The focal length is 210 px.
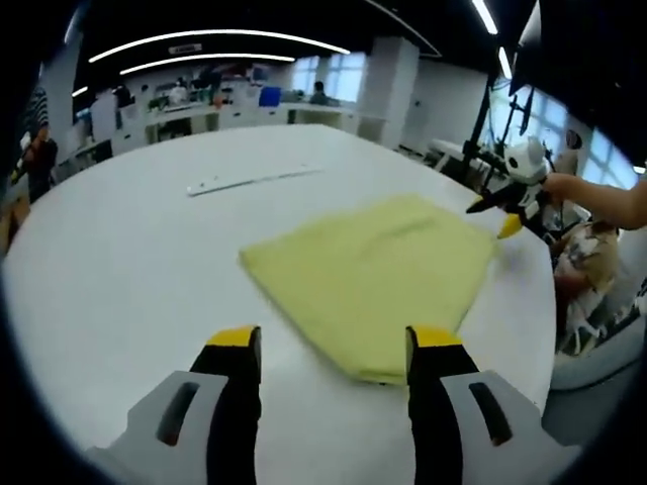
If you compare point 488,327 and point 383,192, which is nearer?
point 488,327

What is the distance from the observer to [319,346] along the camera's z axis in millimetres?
154

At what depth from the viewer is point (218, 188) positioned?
0.335 meters

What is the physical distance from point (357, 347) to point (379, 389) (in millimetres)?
41

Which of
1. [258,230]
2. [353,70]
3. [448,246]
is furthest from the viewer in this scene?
[353,70]

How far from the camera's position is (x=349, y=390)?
0.422 ft

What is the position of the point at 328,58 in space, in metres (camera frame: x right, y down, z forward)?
(-0.110, -4.668, 4.071)

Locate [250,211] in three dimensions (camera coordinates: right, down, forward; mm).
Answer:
(-118, -39, 291)

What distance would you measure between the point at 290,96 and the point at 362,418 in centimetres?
515.1

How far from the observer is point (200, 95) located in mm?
3562

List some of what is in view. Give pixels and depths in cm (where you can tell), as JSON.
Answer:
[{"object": "yellow garment", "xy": [374, 278], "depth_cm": 22.0}, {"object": "thin white strip", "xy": [253, 179], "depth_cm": 37.8}, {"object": "white round table", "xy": [121, 263]}]

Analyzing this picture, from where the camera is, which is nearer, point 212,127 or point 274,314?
point 274,314

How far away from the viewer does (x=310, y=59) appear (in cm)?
421.2

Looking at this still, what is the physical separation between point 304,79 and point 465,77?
13.072 ft

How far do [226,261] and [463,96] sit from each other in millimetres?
4821

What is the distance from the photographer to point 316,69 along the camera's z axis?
439.6 cm

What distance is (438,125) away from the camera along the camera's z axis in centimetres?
365.0

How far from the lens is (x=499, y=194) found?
0.989ft
